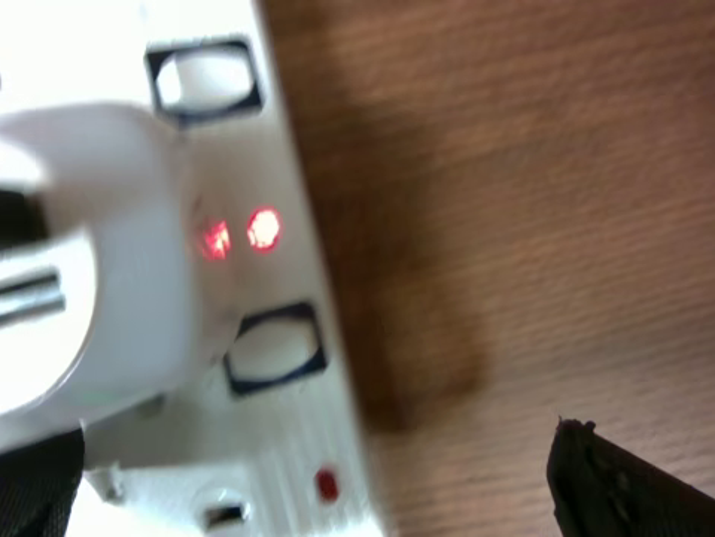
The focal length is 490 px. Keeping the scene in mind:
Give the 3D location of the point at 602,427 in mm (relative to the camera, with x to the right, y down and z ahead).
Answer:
(58, 38, 120)

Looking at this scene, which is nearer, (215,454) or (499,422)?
(215,454)

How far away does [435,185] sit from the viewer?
0.115 m

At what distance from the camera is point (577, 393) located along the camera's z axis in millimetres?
120

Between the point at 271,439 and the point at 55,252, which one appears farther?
the point at 271,439

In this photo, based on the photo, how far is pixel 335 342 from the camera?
10.1 cm

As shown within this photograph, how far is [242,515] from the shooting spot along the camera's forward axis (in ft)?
0.317

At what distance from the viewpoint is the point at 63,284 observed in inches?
2.29

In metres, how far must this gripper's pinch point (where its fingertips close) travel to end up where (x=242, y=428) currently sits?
0.015

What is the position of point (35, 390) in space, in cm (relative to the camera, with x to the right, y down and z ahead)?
(-4.3, 1.6, 6.1)

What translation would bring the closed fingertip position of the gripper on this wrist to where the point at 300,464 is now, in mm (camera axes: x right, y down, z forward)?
(-4, 6, 4)

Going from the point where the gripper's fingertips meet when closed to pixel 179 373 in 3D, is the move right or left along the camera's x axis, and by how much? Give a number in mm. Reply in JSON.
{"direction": "left", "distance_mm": 17}

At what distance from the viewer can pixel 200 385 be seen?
94mm

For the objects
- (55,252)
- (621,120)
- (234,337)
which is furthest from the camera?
(621,120)

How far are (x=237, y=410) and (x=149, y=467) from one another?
2.2 cm

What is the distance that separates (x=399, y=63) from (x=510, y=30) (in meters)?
0.026

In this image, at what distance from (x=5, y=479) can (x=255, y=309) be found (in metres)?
0.048

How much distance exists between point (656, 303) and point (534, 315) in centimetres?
2.8

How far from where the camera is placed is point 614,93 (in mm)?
114

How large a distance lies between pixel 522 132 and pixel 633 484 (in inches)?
2.95

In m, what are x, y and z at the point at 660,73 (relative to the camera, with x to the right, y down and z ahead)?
(0.068, -0.044, 0.114)

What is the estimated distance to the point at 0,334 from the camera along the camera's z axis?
59mm

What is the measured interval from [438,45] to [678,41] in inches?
2.09

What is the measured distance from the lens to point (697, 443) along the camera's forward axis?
121 mm

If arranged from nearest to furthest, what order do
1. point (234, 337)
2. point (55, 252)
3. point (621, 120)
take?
point (55, 252) → point (234, 337) → point (621, 120)

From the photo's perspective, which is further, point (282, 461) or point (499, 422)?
point (499, 422)

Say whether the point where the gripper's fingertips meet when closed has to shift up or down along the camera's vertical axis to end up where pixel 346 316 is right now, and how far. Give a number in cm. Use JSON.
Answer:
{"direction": "up", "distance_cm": 2.3}
